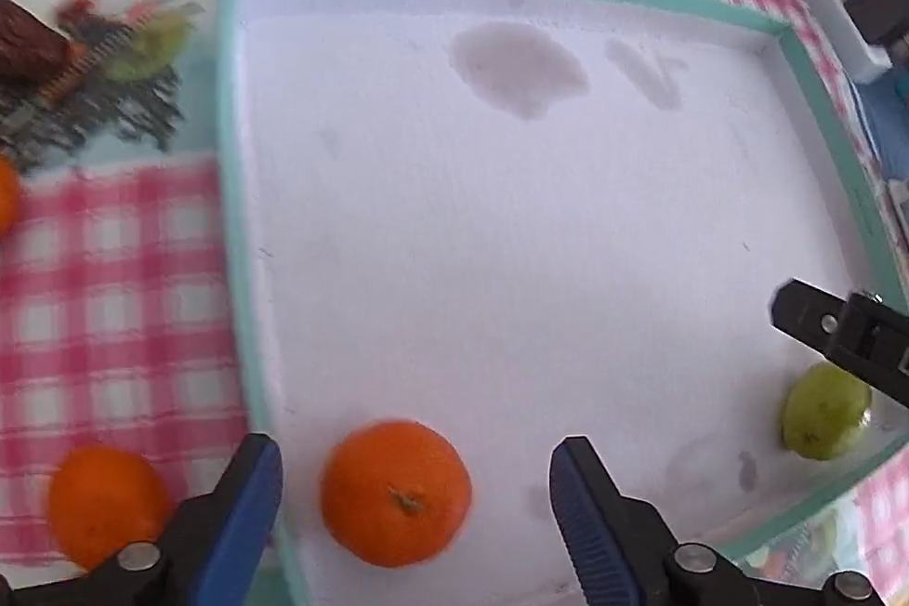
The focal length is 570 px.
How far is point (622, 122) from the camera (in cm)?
21.7
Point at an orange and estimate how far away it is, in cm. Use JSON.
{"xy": [398, 490], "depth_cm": 12.8}
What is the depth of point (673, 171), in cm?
21.7
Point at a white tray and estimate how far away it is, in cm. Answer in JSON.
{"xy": [517, 221], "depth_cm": 19.2}
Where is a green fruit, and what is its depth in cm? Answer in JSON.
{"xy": [826, 410], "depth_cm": 17.2}
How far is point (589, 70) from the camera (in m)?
0.222
